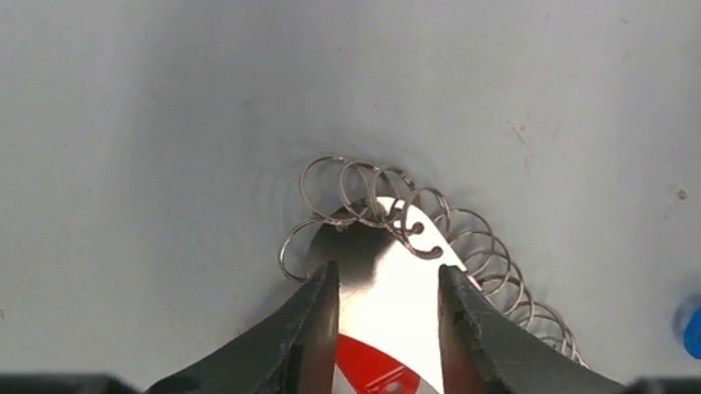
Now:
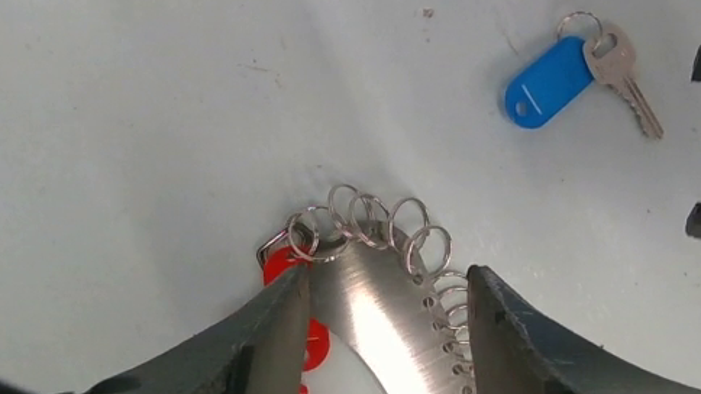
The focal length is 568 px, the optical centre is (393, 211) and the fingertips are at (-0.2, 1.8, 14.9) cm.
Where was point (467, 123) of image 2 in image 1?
[641, 311]
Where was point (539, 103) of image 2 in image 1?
out of view
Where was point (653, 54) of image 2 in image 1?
out of view
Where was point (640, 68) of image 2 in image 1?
out of view
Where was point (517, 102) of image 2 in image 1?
[699, 327]
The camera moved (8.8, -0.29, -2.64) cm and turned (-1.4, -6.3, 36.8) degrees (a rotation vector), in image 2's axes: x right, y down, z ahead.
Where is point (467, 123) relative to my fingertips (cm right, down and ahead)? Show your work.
Same point in image 1: (641, 311)
Lens distortion: small
Without the rotation = (641, 311) rotated by (1.4, 6.3, -36.8) degrees = (722, 105)
Parallax in x = 722 - 467 = 255 px
Pixels from centre = 722 - 393 = 329 px
Depth = (focal length · move right - pixels from centre · move ahead) / parallax = (568 · 8.8 - 329 · (-2.64)) / 255 = (4998.4 - (-868.56)) / 255 = 5866.96 / 255 = 23.0 cm
Right of the camera = (x - centre x) · depth / focal length = (467 - 393) · 23.0 / 568 = 3.0 cm
Down from the camera = (y - centre y) · depth / focal length = (123 - 211) · 23.0 / 568 = -3.6 cm
From the fingertips = (right, down, depth) - fingertips = (3.0, -3.6, 23.0) - (-0.2, 1.8, 14.9) = (3.2, -5.4, 8.1) cm
Would closing now pinch that exact spot? no
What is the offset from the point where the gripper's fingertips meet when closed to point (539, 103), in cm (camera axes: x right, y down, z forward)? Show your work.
Same point in image 1: out of view, so can't triangulate
Depth by eye ≈ 22.5 cm
Right of the camera = (x - centre x) · depth / focal length = (539 - 393) · 22.5 / 568 = 5.8 cm
Down from the camera = (y - centre y) · depth / focal length = (103 - 211) · 22.5 / 568 = -4.3 cm
From the fingertips = (right, down, depth) - fingertips = (5.8, -4.3, 22.5) - (-0.2, 1.8, 14.9) = (6.0, -6.1, 7.6) cm
Would closing now pinch that exact spot? no
